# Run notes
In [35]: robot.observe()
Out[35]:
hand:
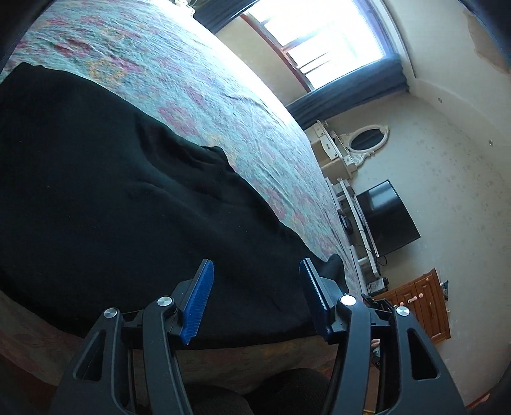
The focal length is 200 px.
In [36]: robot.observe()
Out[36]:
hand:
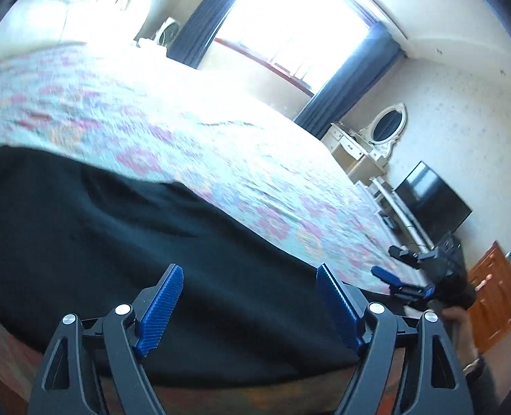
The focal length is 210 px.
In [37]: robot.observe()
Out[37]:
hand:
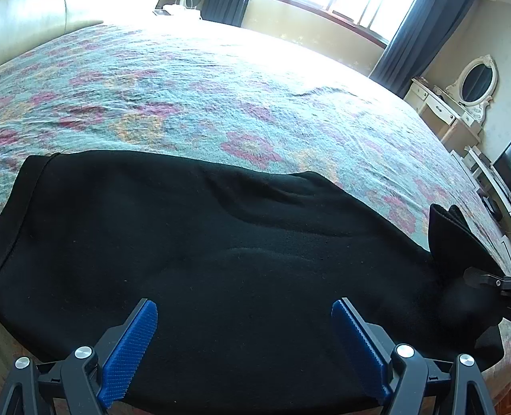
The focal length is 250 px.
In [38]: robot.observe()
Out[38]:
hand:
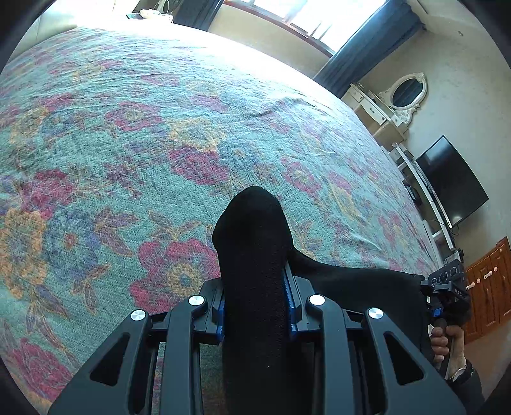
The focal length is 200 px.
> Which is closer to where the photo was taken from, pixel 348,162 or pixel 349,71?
pixel 348,162
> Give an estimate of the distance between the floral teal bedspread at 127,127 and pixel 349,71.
approx. 338.5 cm
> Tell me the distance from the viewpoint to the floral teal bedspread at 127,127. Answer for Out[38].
approx. 18.1 cm
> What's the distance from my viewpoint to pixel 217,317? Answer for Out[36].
approx. 19.6 cm
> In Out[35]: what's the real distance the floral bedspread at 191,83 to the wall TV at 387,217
approx. 221.0 cm
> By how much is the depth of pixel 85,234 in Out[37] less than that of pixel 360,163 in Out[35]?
250.3 cm
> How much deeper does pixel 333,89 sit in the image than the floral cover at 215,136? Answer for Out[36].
approx. 227.7 cm
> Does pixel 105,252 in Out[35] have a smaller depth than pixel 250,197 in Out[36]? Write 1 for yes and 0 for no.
1
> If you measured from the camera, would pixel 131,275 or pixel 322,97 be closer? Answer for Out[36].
pixel 131,275
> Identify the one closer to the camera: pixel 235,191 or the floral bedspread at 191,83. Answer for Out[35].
pixel 235,191
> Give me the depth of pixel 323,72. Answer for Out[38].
approx. 231.0 cm
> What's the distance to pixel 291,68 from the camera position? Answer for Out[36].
approx. 284.6 cm
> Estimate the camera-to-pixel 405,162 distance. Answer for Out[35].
approx. 216.6 cm
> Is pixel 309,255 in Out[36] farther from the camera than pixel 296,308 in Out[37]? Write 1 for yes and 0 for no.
1
